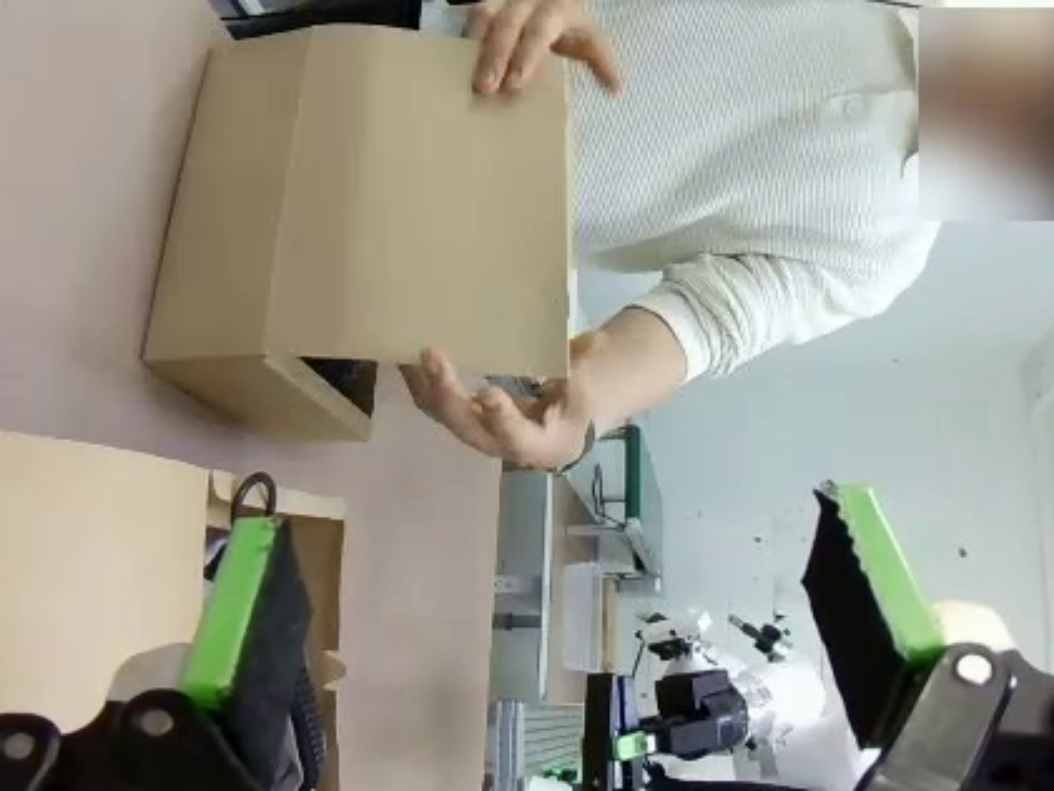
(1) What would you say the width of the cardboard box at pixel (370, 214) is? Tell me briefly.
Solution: About 262 millimeters, judging by the image.
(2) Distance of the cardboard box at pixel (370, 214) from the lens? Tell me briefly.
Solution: 565 millimeters or so.
